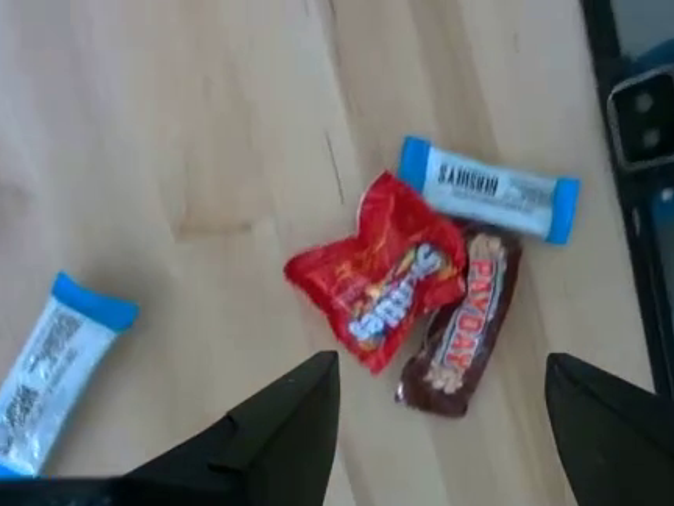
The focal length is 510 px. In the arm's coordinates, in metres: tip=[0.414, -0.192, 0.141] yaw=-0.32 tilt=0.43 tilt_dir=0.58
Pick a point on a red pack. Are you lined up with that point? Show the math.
Red pack: pixel (379, 278)
Spot straight below the gripper: (345, 322)
Gap right in the picture ≈ 0.013 m
Gap up in the picture ≈ 0.020 m
Picture right, in the arm's axes = (cos(yaw), sin(yaw)) = (cos(-0.32), sin(-0.32)) = (0.949, -0.315)
Picture up, in the arm's axes = (-sin(yaw), cos(yaw)) = (0.315, 0.949)
Move = gap right · picture right + gap up · picture up = 0.013 · (0.949, -0.315) + 0.020 · (0.315, 0.949) = (0.019, 0.015) m
New position = tip + move = (0.414, -0.192) + (0.019, 0.015) = (0.433, -0.177) m
Distance to move = √(0.019² + 0.015²) = 0.024 m
Lined up (within 0.02 m)? 0.024 ≥ 0.02, so no
